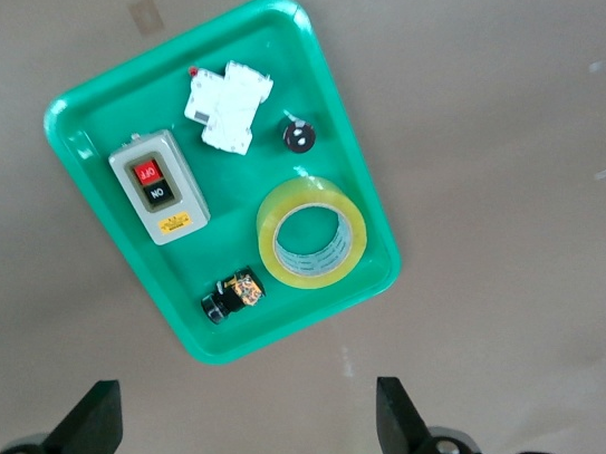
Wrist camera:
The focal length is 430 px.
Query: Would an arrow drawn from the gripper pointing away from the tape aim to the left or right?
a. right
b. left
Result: b
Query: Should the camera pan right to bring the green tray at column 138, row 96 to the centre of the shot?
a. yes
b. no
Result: b
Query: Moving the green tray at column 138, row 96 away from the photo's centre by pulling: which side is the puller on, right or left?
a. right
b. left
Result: b
